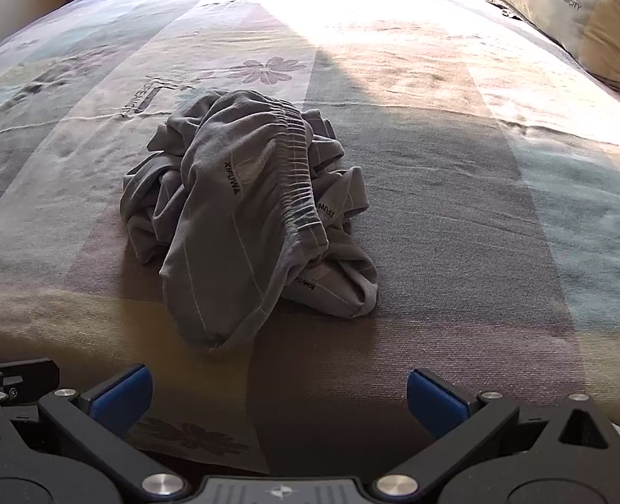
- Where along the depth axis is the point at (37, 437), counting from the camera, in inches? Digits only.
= 2.5
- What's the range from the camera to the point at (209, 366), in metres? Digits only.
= 0.240
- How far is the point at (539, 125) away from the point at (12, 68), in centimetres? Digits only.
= 109.1
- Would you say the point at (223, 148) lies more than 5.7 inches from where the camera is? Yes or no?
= Yes
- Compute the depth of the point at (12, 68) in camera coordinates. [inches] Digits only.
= 27.2
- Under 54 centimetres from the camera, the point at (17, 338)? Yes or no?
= Yes
